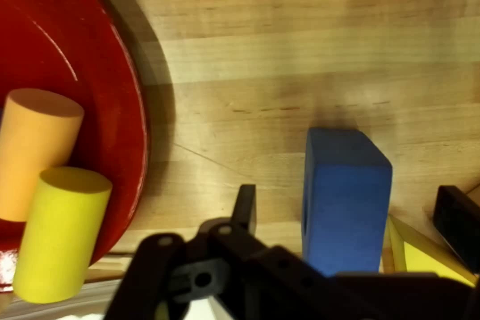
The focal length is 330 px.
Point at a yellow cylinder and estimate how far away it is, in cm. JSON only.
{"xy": [72, 193], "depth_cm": 18.1}
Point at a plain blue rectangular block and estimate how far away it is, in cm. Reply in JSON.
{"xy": [348, 176], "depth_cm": 14.9}
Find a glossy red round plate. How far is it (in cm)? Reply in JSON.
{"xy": [64, 56], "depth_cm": 20.2}
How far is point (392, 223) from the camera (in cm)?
22.4
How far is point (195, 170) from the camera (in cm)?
23.0
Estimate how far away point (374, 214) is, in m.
0.153
